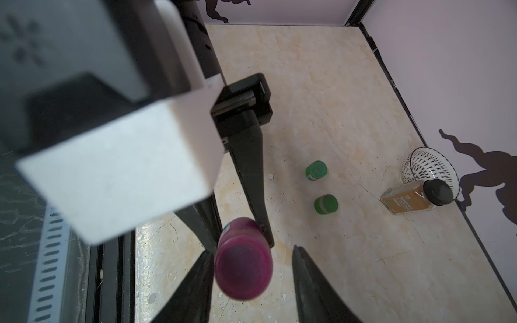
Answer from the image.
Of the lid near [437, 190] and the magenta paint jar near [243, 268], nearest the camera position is the magenta paint jar.
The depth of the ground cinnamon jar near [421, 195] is 13in.
